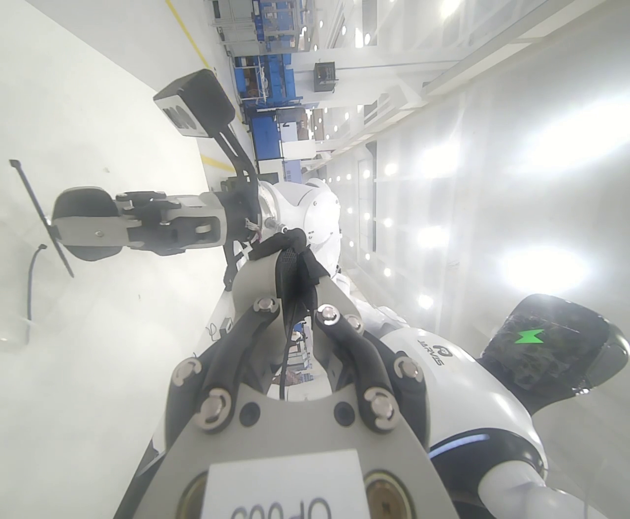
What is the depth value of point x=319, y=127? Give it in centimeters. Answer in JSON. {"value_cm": 637.2}
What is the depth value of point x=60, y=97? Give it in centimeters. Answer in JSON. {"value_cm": 28.6}
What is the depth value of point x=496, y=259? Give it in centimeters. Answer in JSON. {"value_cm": 366.7}
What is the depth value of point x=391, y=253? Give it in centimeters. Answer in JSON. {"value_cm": 586.2}
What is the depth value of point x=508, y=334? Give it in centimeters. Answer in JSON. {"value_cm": 50.5}
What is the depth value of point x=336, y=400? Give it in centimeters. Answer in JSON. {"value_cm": 6.5}
